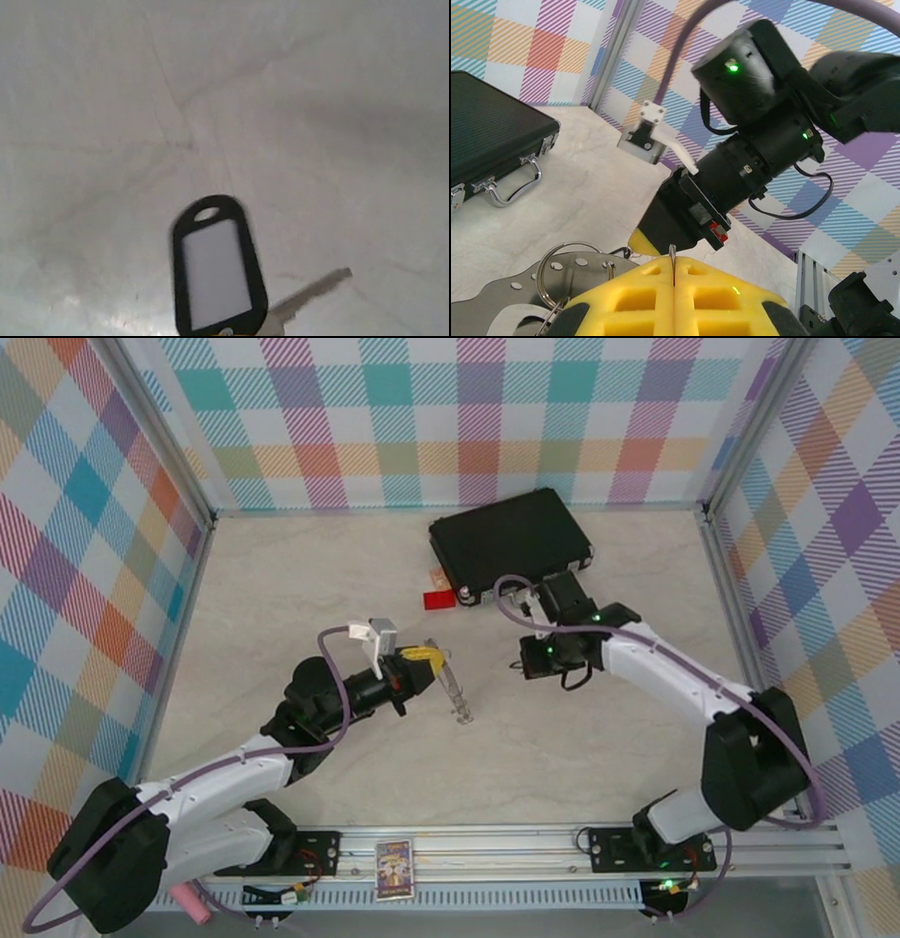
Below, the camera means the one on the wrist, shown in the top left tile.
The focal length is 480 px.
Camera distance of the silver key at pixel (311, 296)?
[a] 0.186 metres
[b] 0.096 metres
a

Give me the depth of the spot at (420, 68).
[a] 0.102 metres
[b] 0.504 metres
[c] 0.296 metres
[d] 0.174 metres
d

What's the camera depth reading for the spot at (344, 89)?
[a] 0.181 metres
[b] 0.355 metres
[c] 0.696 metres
a

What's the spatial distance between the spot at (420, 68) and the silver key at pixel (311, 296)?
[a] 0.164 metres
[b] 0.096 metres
b

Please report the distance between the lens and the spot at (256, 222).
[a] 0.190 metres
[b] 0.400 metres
a

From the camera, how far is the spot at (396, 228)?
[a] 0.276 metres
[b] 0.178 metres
b

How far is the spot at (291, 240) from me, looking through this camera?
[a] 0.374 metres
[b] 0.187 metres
b

